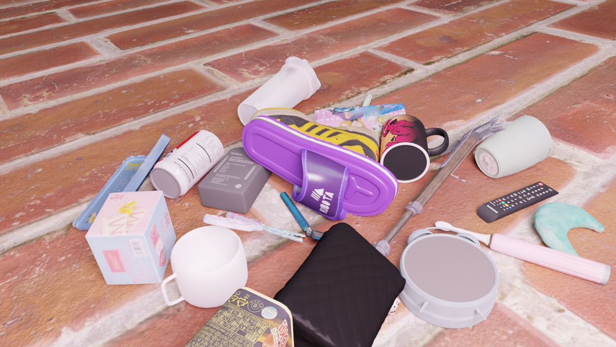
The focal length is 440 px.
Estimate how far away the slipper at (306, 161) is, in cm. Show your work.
Opposite edges: (241, 138), (391, 201)
Actual size across the line of sight ≈ 25.2 cm
Apparent size = √((391 - 241)² + (201 - 138)²) = 163 px
Depth = focal length · actual size / apparent size = 440 · 25.2 / 163 = 68.0 cm
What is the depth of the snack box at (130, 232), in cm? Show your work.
Opposite edges: (130, 192), (130, 284)
Actual size across the line of sight ≈ 12.9 cm
Apparent size = 284 - 192 = 92 px
Depth = focal length · actual size / apparent size = 440 · 12.9 / 92 = 61.7 cm
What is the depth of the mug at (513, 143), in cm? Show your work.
Opposite edges: (477, 166), (547, 128)
Actual size across the line of sight ≈ 13.9 cm
Apparent size = √((547 - 477)² + (166 - 128)²) = 80 px
Depth = focal length · actual size / apparent size = 440 · 13.9 / 80 = 76.5 cm
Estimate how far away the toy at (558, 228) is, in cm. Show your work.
Opposite edges: (535, 212), (579, 255)
Actual size across the line of sight ≈ 8.8 cm
Apparent size = √((579 - 535)² + (255 - 212)²) = 62 px
Depth = focal length · actual size / apparent size = 440 · 8.8 / 62 = 62.5 cm
